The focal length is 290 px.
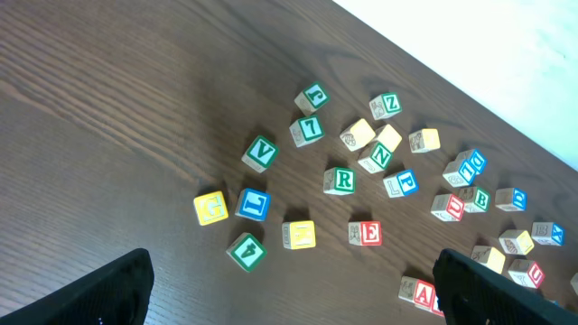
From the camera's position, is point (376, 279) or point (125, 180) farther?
point (376, 279)

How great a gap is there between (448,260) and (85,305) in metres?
0.10

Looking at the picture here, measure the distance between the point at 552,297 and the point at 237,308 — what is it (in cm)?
53.7

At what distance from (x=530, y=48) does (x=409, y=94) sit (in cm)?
16.8

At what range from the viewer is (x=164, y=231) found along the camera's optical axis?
0.32m

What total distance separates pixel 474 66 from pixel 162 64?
46.8 centimetres

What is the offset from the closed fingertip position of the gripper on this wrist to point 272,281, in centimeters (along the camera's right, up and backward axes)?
(-2.1, -10.6, -24.9)

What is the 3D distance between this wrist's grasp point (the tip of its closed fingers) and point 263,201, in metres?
0.24

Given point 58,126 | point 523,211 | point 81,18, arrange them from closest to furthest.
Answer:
point 58,126
point 81,18
point 523,211

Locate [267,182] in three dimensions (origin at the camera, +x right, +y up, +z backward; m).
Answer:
(-0.029, -0.025, -0.366)

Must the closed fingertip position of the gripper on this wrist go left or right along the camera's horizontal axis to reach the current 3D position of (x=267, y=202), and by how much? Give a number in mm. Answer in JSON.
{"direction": "left", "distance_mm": 25}

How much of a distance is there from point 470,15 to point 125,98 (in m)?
0.46

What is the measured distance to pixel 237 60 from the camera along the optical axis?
0.39 meters

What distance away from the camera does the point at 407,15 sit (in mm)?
438

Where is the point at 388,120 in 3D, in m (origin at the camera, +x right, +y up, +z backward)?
(0.150, 0.065, -0.451)

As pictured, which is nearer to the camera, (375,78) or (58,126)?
(58,126)

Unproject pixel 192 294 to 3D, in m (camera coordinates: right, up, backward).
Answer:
(-0.106, -0.142, -0.314)

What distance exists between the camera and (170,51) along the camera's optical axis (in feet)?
1.17

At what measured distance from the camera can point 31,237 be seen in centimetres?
27.6

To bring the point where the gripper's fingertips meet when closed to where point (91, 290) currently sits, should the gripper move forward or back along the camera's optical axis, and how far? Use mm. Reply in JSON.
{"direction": "back", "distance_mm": 25}

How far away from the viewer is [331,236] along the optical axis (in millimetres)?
382

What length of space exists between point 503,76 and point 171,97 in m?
0.50

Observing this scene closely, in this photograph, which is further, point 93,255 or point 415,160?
point 415,160

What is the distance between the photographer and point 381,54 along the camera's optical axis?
47.2 centimetres

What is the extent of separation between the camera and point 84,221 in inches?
11.55

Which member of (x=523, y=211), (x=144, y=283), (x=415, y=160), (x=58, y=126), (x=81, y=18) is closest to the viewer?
(x=144, y=283)

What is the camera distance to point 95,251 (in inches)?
11.47
